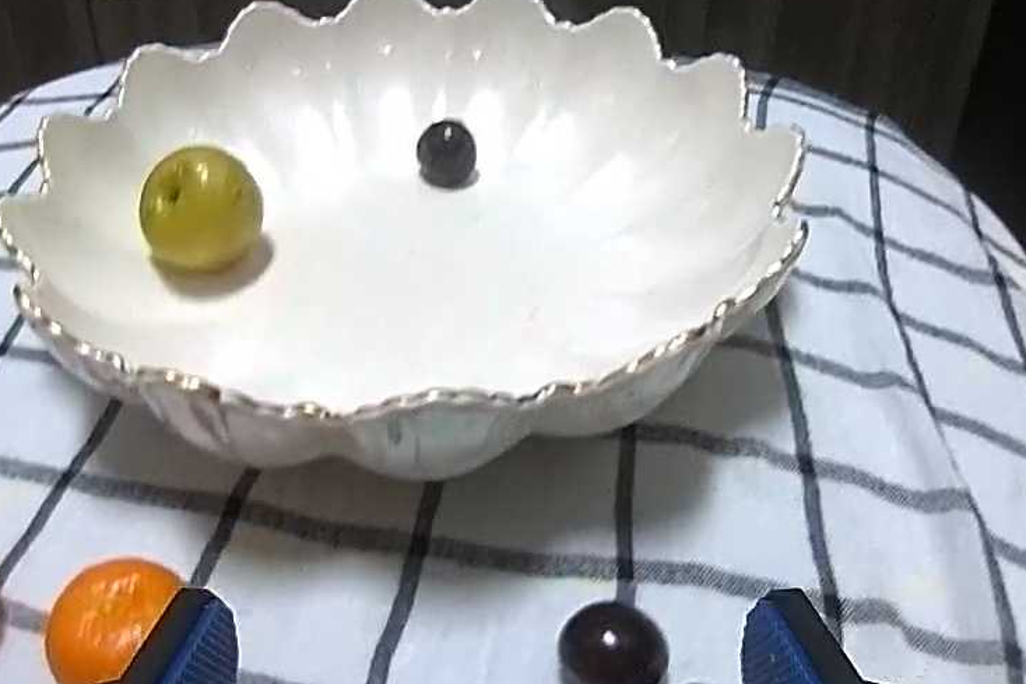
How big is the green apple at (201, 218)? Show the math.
Real size: about 5.1 cm
Edge pixels: (201, 144), (201, 279)
Size in pixels = 279 - 144 = 135 px
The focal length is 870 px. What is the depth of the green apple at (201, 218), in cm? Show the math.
Distance = focal length * real size / size in pixels = 870 * 5.1 / 135 = 32.9 cm
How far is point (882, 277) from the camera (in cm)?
33.4
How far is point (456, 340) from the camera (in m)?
0.302
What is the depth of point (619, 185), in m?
0.356
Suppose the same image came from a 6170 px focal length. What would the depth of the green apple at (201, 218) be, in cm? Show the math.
Distance = focal length * real size / size in pixels = 6170 * 5.1 / 135 = 233.1 cm
